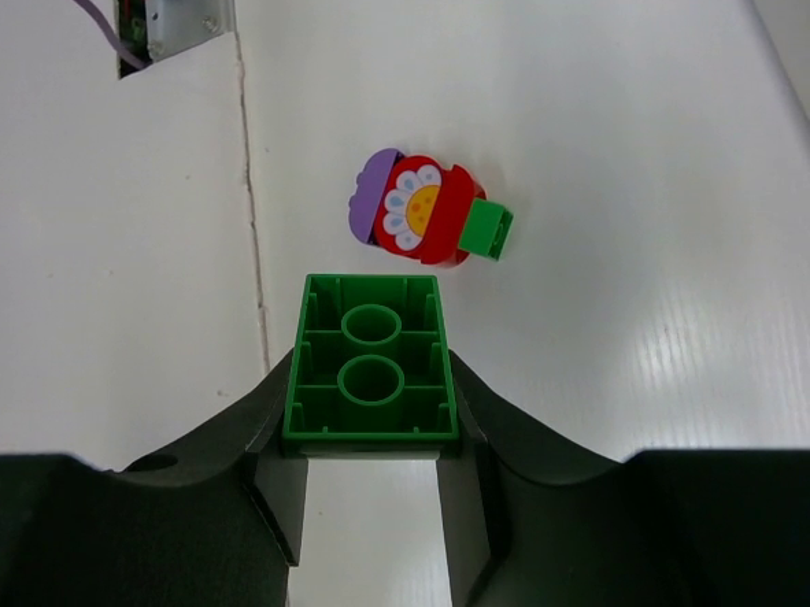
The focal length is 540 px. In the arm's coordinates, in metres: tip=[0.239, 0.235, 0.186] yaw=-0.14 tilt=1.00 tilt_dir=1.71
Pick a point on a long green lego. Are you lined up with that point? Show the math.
Long green lego: at (369, 380)
Where the gripper would land if lowered vertically: (506, 344)
Gap right in the picture ≈ 0.015 m (measured parallel to the ground, though from here the point appears left of the landing spot)
Gap up in the picture ≈ -0.002 m
Picture right, in the arm's axes = (cos(yaw), sin(yaw)) = (cos(-0.14), sin(-0.14)) = (0.990, -0.140)
Picture up, in the arm's axes = (-sin(yaw), cos(yaw)) = (0.140, 0.990)
Move = gap right × picture right + gap up × picture up = 0.015 × (0.990, -0.140) + (-0.002) × (0.140, 0.990) = (0.015, -0.004) m
Goal = tip + move = (0.239, 0.235) + (0.015, -0.004) = (0.254, 0.231) m
Distance to move = √(0.015² + (-0.004)²) = 0.016 m
Lined up (within 0.02 m)? 0.016 < 0.02, so yes
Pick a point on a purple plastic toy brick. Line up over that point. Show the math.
Purple plastic toy brick: at (373, 178)
Where the gripper would land if lowered vertically: (506, 344)
Gap right in the picture ≈ -0.075 m
Gap up in the picture ≈ 0.106 m
Picture right, in the arm's axes = (cos(yaw), sin(yaw)) = (cos(-0.14), sin(-0.14)) = (0.990, -0.140)
Picture up, in the arm's axes = (-sin(yaw), cos(yaw)) = (0.140, 0.990)
Move = gap right × picture right + gap up × picture up = -0.075 × (0.990, -0.140) + 0.106 × (0.140, 0.990) = (-0.059, 0.115) m
Goal = tip + move = (0.239, 0.235) + (-0.059, 0.115) = (0.180, 0.350) m
Distance to move = √((-0.059)² + 0.115²) = 0.129 m
Lined up already (within 0.02 m)? 0.129 ≥ 0.02, so no
